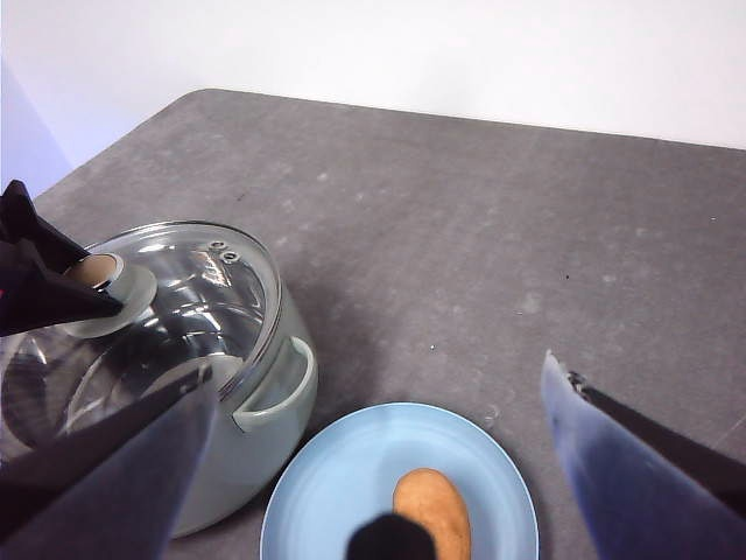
* **remaining stroke from the fingertips to the lid at (211,303) (mm):** 327
* **the plate at (338,483) fingertip range (mm):** 330
* **side offset from the jaws to the lid at (211,303) (mm):** left 156
